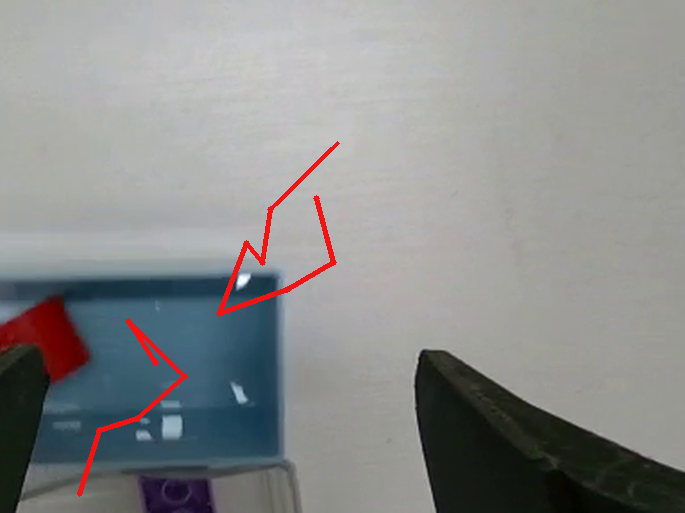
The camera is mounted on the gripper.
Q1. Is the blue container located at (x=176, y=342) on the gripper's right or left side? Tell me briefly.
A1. Left.

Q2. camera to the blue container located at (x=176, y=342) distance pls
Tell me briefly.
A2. I'd say 0.325 metres.

